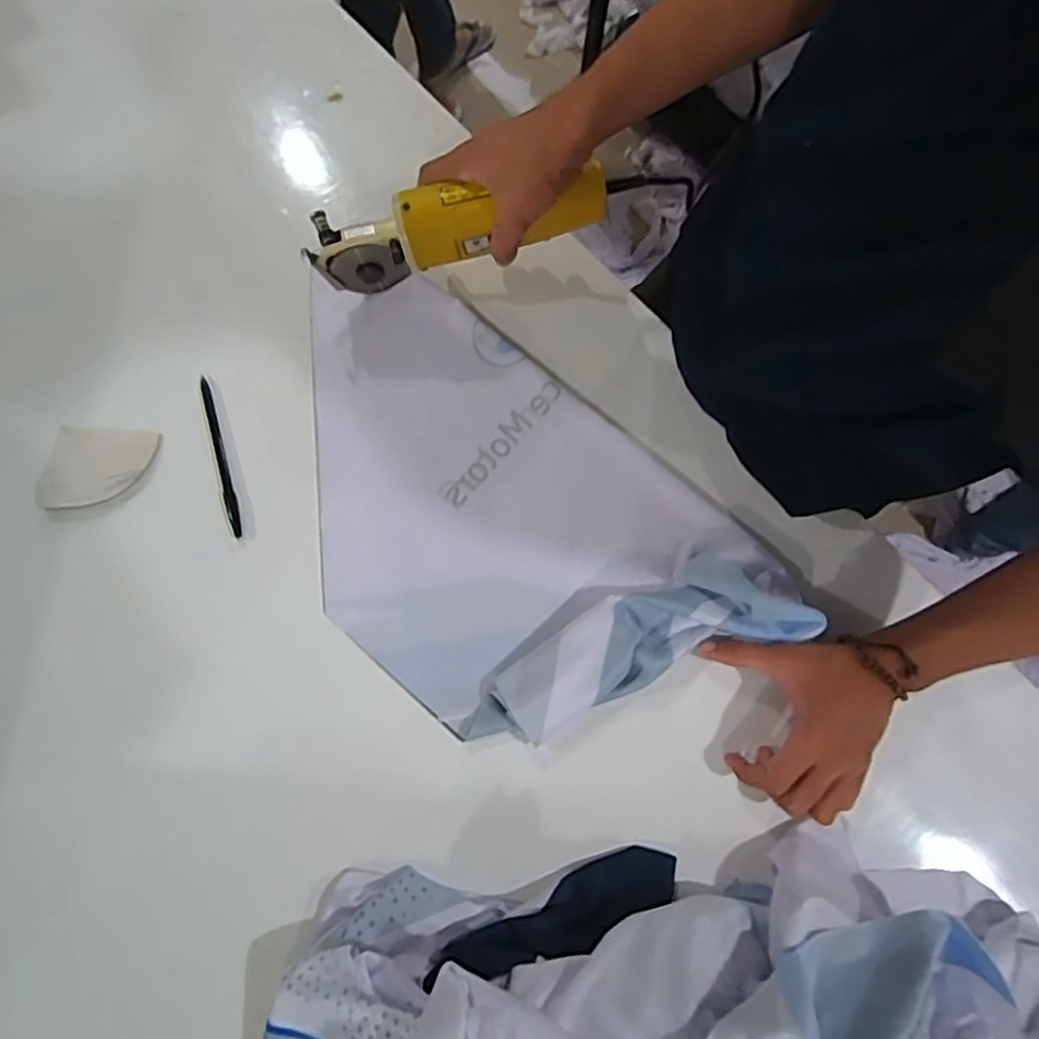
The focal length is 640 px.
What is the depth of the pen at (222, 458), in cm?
54.2
